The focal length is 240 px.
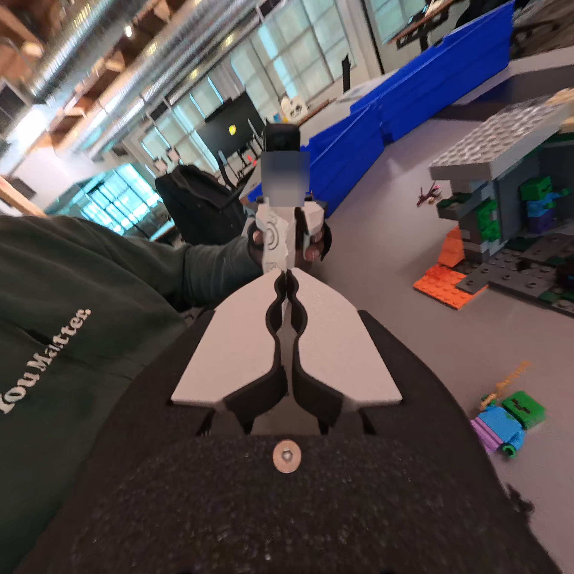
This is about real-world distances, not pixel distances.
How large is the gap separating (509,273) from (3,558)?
1.409 ft

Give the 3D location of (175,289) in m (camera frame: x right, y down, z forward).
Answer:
(-0.209, 0.004, 0.454)

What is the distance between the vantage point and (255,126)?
4.885 m

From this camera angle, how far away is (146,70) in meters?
4.132

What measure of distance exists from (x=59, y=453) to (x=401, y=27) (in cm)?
753.1

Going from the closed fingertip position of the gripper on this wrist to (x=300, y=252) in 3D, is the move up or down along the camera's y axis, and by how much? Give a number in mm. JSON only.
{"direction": "up", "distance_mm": 30}

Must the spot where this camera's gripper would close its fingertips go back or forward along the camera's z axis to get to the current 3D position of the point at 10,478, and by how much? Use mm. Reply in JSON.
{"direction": "forward", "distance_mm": 42}

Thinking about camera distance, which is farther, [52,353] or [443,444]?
[52,353]

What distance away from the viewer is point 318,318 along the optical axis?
0.091 meters

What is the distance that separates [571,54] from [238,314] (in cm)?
70.3

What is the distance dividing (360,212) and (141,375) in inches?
16.32

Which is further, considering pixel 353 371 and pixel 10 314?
pixel 10 314

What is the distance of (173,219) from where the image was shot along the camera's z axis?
4.486 feet

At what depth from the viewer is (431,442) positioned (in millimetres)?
56

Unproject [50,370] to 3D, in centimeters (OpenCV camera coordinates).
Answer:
(-23.6, 8.3, 24.0)

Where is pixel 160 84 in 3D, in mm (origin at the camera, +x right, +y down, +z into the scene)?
(-2406, -3862, 4599)

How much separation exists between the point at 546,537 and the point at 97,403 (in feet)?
1.132

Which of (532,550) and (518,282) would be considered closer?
(532,550)

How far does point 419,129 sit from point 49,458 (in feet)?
2.601

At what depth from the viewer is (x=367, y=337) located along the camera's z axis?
8.3 centimetres

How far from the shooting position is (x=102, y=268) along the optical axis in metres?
0.347

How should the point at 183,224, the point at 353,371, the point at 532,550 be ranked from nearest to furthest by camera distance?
the point at 532,550, the point at 353,371, the point at 183,224

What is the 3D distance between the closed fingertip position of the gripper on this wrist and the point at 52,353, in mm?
276

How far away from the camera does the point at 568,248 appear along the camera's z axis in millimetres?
178

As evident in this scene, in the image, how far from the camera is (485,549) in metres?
0.039

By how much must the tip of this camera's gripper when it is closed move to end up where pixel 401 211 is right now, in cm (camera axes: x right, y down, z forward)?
(16.6, -10.1, 20.4)

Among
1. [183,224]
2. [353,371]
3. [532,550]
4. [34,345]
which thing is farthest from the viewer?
[183,224]
